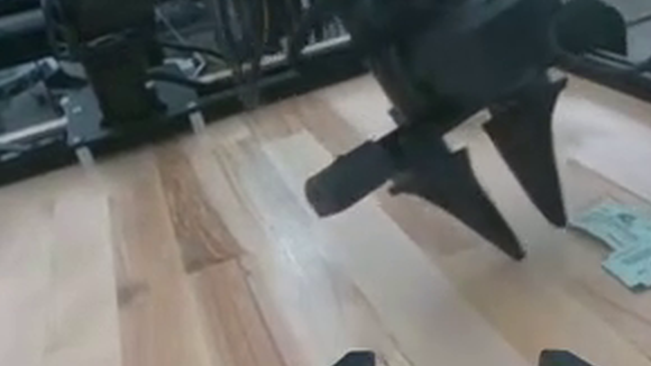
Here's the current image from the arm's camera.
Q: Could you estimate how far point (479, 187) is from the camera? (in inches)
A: I'd estimate 14.6 in.
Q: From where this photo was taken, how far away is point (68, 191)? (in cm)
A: Point (68, 191) sits about 65.1 cm away.
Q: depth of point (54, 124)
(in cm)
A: Point (54, 124) sits about 76.0 cm away.
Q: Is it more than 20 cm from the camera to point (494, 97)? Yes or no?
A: Yes
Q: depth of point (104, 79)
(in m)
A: 0.699 m or so.
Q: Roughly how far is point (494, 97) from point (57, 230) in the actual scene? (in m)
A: About 0.379 m apart.
